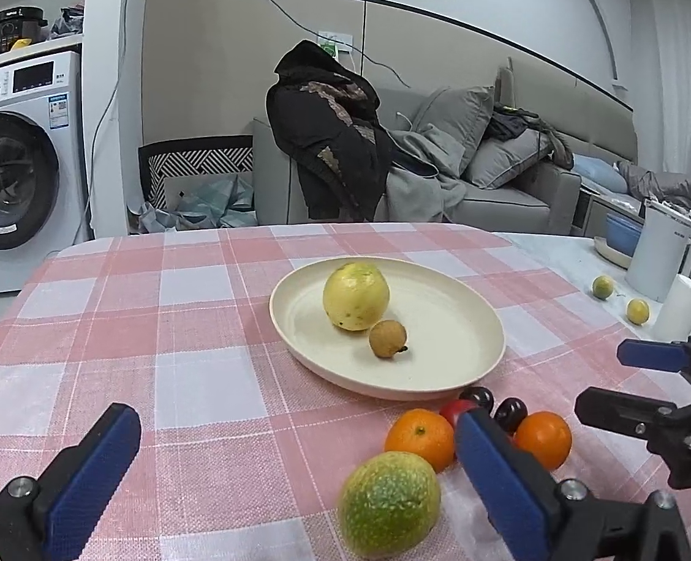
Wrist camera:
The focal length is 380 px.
Input: Give me the depth of the small brown longan at 387,339. [millimeters]
Output: 281
Input: Estimate the camera's range to the cream plate at 454,344. [millimeters]
Output: 314
Input: Please verify whether the lens is less than 2000 millimetres from the washing machine at 11,172. True or false?
Output: True.
Input: I'm trying to tell which is farther from the camera, the yellow round fruit at 356,295 or the sofa at 502,208.
Output: sofa
Input: Let me know the depth of the point at 195,321. [millimeters]
Output: 310
Input: How much is the distance from the sofa at 502,208 to the point at 40,90? [millimeters]
Output: 1678
Input: how far away is the green fruit at 388,504 from the camera in this shot
[millimeters]
Output: 139
Input: how far away is the point at 363,397 from the camera in this shot
[millimeters]
Output: 255
